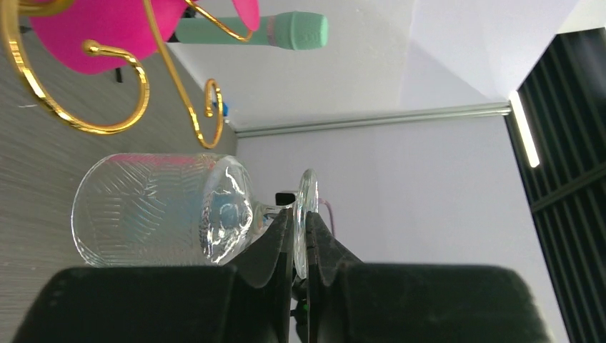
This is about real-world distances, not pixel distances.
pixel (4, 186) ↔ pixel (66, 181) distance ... 8.0 centimeters
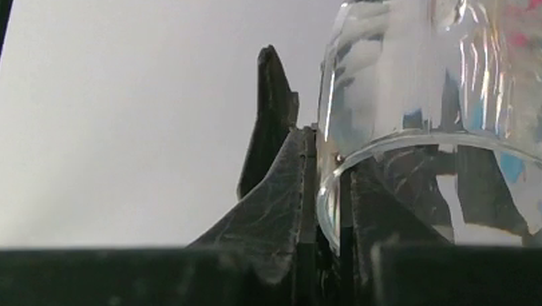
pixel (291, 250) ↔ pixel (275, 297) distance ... 3.4 centimeters
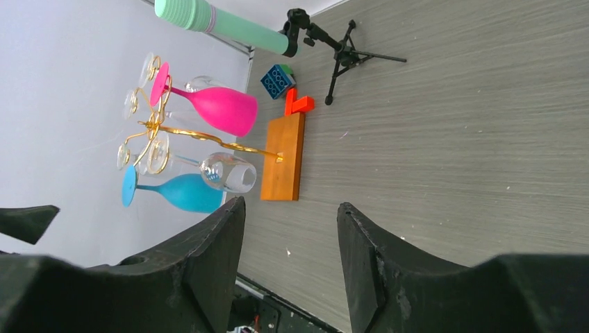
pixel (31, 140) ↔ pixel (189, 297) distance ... 84.0 centimeters
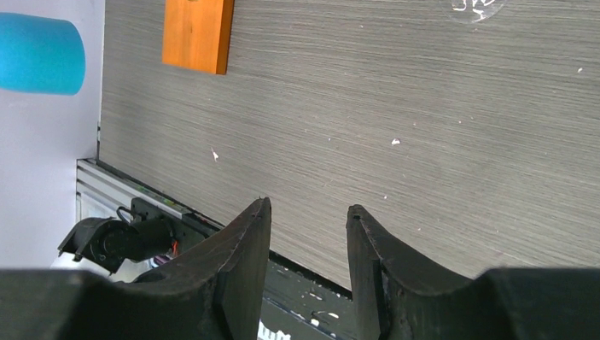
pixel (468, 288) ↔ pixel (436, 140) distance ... 35.3 centimeters
